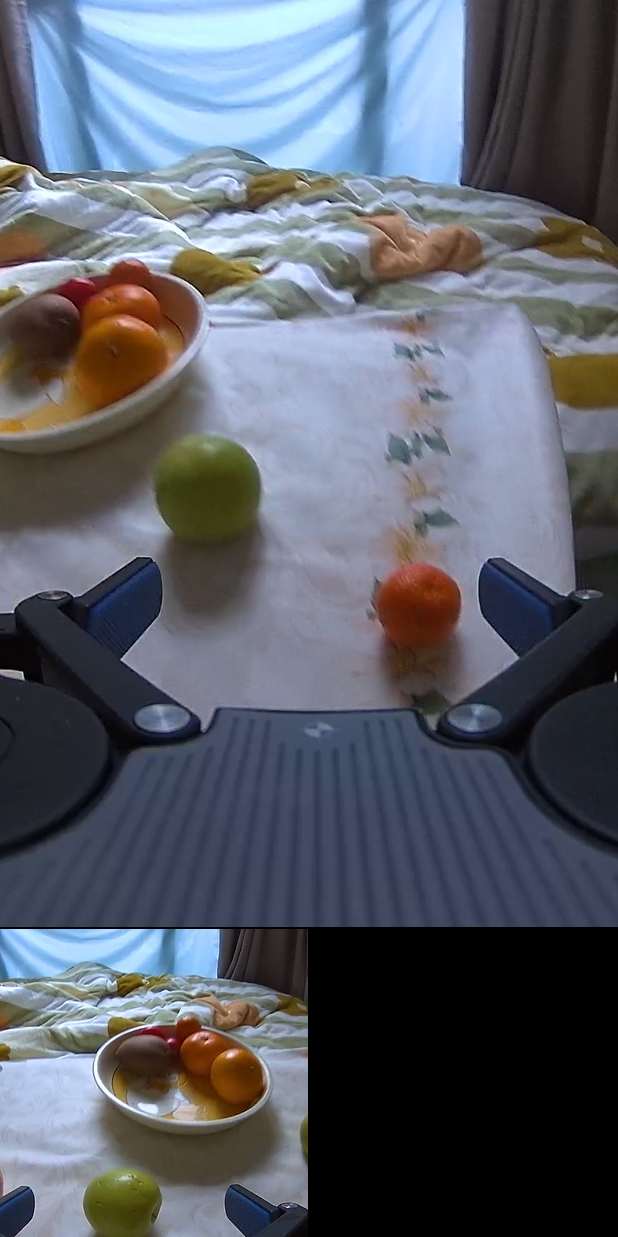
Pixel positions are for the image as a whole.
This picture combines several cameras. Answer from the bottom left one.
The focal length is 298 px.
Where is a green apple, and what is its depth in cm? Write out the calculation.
Location: (123, 1203)
Edge pixels: (83, 1202), (160, 1207)
Apparent span = √((160 - 83)² + (1207 - 1202)²) = 77 px
Actual span ≈ 5.2 cm
Depth = focal length × actual span / apparent span = 298 × 5.2 / 77 = 20.1 cm
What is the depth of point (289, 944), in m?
1.10
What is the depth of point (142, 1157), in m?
0.27
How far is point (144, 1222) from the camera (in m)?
0.19
